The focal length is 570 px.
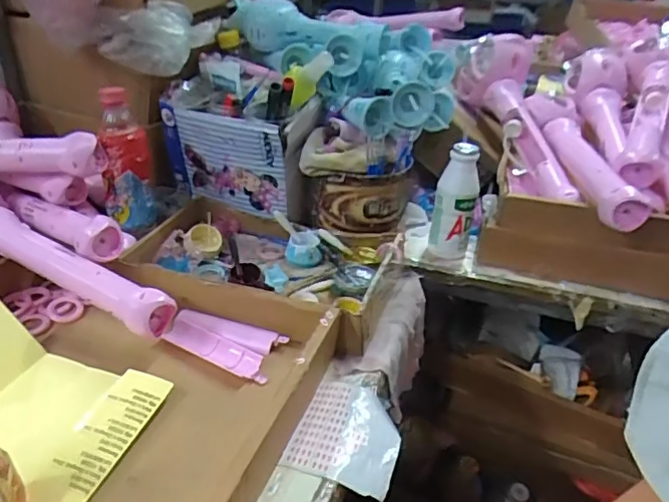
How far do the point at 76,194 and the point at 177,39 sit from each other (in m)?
0.214

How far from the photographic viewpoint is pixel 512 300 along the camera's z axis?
2.470ft

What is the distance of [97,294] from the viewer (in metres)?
0.538

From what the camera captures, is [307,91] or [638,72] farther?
[638,72]

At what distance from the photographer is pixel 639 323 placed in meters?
0.711

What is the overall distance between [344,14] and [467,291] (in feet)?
2.915

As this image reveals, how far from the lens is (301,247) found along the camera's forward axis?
705mm

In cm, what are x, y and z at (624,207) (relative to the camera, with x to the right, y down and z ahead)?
(30.6, -4.6, 63.5)

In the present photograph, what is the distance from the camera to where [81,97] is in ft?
2.457

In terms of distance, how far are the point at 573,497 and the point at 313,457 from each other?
81.5 cm

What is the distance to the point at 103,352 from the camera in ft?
1.796

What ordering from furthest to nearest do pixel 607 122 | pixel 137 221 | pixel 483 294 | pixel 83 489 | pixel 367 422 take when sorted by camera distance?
pixel 607 122 > pixel 483 294 > pixel 137 221 > pixel 367 422 > pixel 83 489

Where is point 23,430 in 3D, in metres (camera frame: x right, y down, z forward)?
(-0.258, 0.148, 0.451)

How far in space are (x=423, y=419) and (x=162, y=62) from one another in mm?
670

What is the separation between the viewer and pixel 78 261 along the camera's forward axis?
556mm

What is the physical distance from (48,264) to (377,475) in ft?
1.245

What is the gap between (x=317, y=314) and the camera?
0.569 m

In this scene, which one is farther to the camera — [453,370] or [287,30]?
[453,370]

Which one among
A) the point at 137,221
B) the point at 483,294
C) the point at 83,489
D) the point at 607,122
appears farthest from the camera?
the point at 607,122

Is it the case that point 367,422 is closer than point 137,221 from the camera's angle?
Yes

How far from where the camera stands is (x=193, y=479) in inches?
16.94

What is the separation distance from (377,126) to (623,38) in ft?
3.063

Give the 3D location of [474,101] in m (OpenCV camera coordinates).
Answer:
(0.220, -0.235, 0.932)
